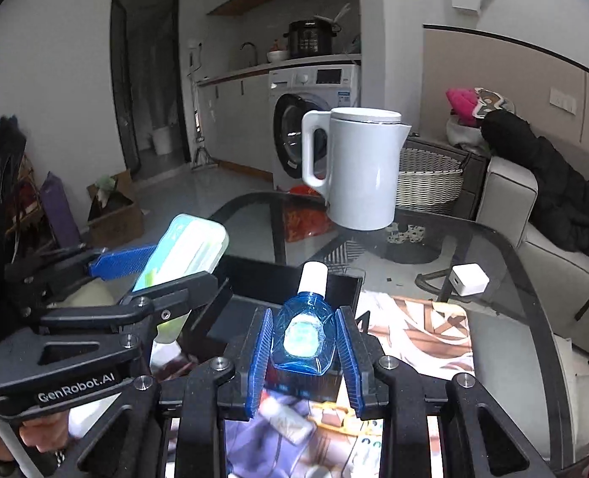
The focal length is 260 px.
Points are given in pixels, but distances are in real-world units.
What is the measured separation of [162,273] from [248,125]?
1938 mm

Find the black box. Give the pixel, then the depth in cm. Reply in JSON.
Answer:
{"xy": [291, 283], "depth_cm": 28.6}

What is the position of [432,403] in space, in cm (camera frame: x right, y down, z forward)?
(4.1, 4.9, 5.8)

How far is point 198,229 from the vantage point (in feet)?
0.50

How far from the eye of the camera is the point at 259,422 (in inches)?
7.85

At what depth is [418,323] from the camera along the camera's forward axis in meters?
0.29

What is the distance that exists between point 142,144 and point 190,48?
1693 mm

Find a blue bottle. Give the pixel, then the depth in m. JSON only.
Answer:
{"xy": [301, 336], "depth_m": 0.108}

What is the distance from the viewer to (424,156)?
1.07 m

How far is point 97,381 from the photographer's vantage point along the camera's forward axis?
0.206ft

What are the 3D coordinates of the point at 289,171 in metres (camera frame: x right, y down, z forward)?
(-0.031, -0.391, 1.459)

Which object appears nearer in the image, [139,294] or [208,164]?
[139,294]

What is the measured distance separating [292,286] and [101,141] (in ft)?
5.62

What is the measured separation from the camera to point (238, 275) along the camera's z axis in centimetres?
31.6

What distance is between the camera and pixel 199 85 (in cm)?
204.7

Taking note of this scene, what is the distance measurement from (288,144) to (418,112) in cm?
83.2

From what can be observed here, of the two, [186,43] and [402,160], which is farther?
[186,43]

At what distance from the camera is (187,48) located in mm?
1821

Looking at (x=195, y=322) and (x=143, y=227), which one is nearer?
(x=195, y=322)

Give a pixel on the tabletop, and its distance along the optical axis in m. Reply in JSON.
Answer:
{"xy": [502, 338], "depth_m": 0.246}
